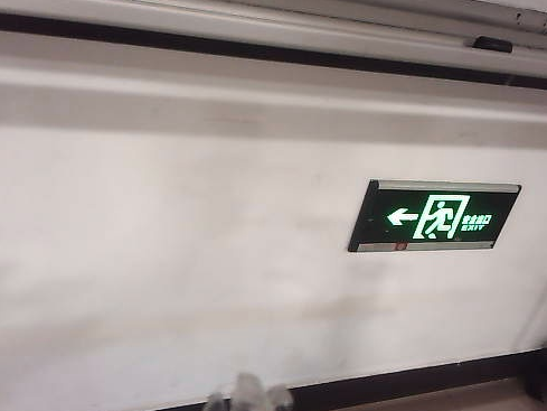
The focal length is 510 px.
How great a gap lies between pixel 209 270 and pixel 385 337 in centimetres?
54.4

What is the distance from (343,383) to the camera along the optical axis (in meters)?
1.30

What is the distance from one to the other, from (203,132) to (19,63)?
0.26 metres

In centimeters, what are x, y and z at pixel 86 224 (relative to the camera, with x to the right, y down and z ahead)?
(-29.3, 3.0, 79.8)

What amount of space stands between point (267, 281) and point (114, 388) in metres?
0.38

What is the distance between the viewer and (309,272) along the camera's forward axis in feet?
3.38

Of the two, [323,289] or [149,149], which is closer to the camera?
[149,149]

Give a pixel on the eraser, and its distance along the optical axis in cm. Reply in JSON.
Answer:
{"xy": [492, 43], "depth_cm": 45.8}

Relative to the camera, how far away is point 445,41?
459 millimetres

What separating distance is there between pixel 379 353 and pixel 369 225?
1.439 feet

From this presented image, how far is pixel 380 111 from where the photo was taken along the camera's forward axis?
0.88 m

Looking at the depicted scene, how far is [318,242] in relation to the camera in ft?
3.25

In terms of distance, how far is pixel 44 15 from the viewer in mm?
325

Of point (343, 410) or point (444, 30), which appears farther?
point (343, 410)

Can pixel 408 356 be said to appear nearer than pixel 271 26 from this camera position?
No

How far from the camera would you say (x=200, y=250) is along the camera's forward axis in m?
0.90

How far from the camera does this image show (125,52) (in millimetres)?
683

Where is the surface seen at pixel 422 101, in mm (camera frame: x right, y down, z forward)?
(261, -182, 893)
